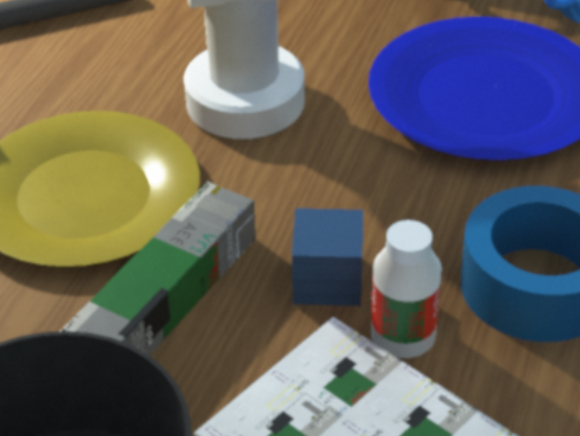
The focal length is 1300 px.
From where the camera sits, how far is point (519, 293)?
0.890m

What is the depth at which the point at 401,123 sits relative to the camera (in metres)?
1.079

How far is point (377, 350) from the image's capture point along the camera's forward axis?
0.899m

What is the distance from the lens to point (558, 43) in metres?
1.158

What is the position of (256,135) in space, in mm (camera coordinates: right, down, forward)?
(-28, -69, 1083)

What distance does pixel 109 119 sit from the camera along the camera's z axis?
1091 mm

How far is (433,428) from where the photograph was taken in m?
0.848

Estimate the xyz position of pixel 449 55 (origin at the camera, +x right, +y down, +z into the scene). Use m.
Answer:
(0.143, -0.145, 1.163)

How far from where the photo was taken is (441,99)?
1117 mm

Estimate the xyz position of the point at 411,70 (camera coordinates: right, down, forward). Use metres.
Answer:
(0.106, -0.129, 1.142)

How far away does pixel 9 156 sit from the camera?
1.060m

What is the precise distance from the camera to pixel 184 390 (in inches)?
35.00

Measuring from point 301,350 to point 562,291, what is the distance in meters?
0.183
